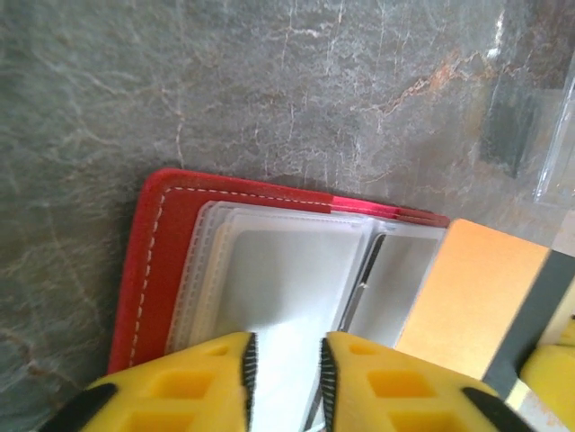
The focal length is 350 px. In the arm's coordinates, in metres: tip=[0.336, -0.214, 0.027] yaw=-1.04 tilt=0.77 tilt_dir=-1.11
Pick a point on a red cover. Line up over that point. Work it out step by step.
Red cover: pixel (174, 193)
Where the gripper would land: (269, 333)
Offset right in the picture ~ -0.018 m
Offset up in the picture ~ 0.048 m
Picture right, in the arm's axes = (cos(yaw), sin(yaw)) = (cos(-1.04), sin(-1.04)) = (0.506, -0.862)
Picture up, in the arm's axes = (-sin(yaw), cos(yaw)) = (0.862, 0.506)
Move = offset right * picture right + offset up * picture up = -0.018 * (0.506, -0.862) + 0.048 * (0.862, 0.506) = (0.032, 0.040) m
Target = tip + move = (0.336, -0.214) + (0.032, 0.040) = (0.368, -0.174) m
Length of the move = sqrt(0.032**2 + 0.040**2) = 0.051 m
Lined up to begin with (within 0.02 m)? 0.051 >= 0.02, so no
